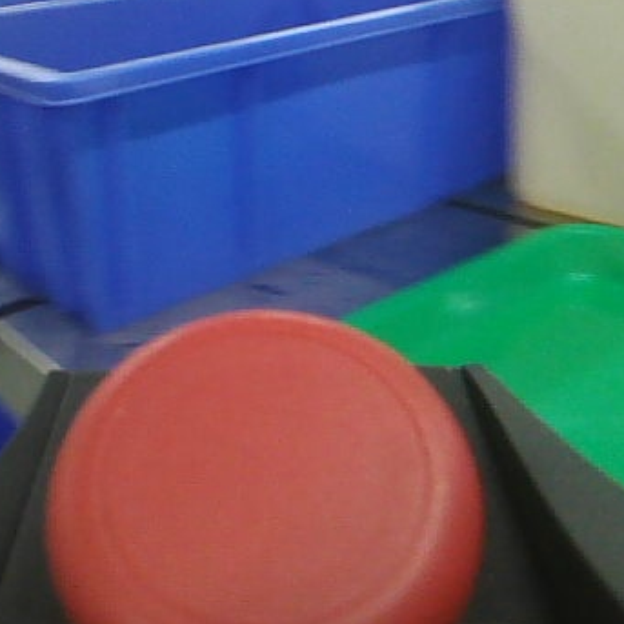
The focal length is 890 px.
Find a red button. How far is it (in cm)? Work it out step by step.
Position in the image: (266, 492)
Opposite edges: (51, 485), (479, 485)
Apparent span = 479 - 51 = 428 px
Physical span ≈ 3.9 cm
Distance = focal length · physical span / apparent span = 890 · 3.9 / 428 = 8.1 cm
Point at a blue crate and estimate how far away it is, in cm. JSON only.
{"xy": [151, 146], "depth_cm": 54.2}
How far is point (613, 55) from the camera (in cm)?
61.2
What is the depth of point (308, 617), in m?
0.07
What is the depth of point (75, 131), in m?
0.51
